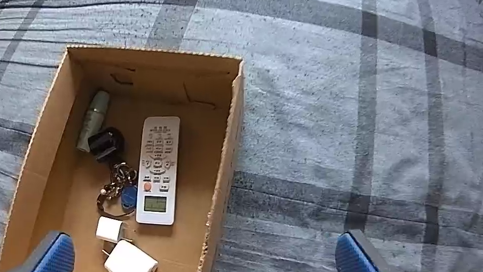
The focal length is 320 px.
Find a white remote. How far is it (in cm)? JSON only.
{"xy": [159, 170], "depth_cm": 38.3}
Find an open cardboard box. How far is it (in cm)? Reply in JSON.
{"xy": [27, 165], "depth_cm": 31.2}
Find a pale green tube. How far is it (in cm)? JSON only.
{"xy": [94, 121], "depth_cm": 41.8}
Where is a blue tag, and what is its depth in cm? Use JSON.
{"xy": [128, 200], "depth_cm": 39.1}
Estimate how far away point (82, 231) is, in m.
0.387
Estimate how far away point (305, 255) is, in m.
0.349
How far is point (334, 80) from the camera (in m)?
0.420
